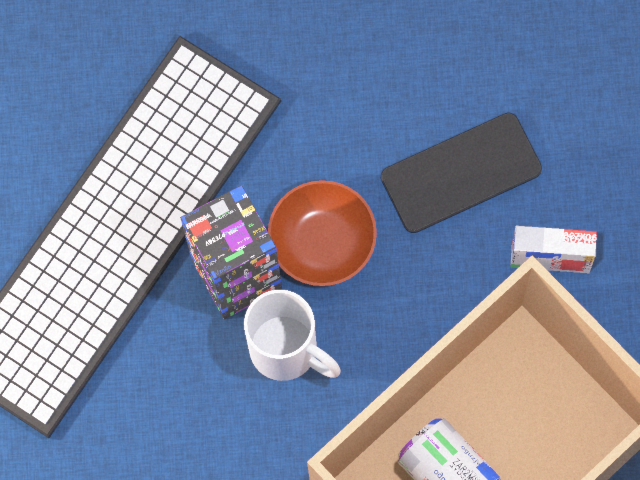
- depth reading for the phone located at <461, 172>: 2.70m
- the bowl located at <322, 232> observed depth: 2.69m
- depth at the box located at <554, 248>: 2.61m
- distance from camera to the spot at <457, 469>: 2.56m
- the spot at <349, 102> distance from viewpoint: 2.73m
